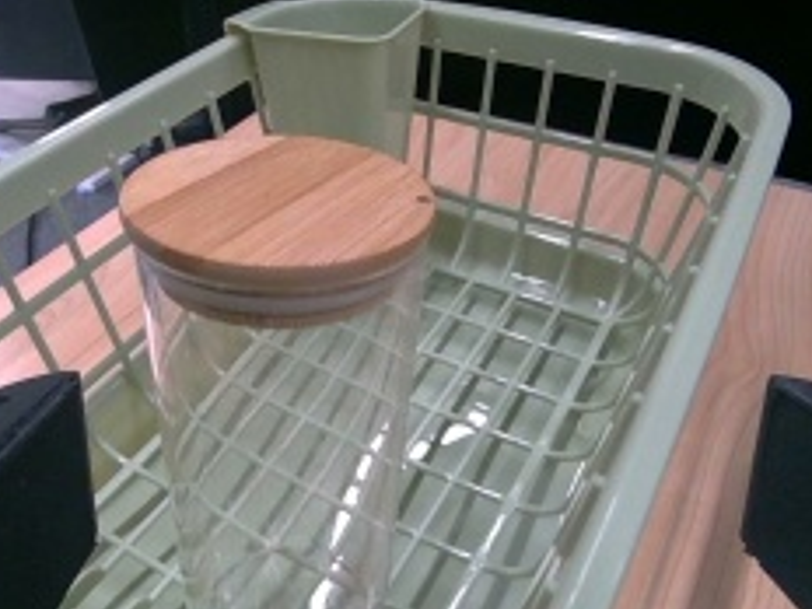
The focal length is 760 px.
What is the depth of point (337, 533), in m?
0.183
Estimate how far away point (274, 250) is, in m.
0.141
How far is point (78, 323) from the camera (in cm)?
43.1
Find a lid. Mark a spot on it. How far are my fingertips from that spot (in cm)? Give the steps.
Where the fingertips would meet: at (422, 404), depth ≈ 11.2 cm
Lid: at (274, 222), depth ≈ 15.1 cm
Ahead = object depth - fingertip depth = 15.1 - 11.2 = 3.9 cm
Right of the fingertips ≈ -2.6 cm
Down from the fingertips ≈ -3.4 cm
Straight-line distance = √(ahead² + right² + down²) = √(3.9² + (-2.6)² + (-3.4)²) = 5.8 cm
